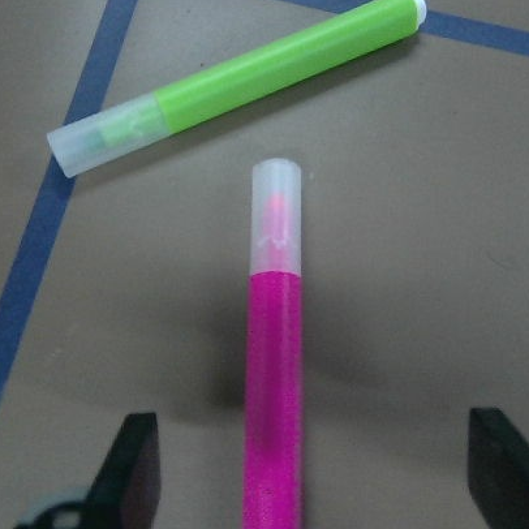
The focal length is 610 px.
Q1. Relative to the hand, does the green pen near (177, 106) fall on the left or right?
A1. left

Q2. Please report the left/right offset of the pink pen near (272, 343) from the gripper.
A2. 1.0 centimetres left

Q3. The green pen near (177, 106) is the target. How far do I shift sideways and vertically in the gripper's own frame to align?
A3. 3.9 centimetres left and 8.8 centimetres up

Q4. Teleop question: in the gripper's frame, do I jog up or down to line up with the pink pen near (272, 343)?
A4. up

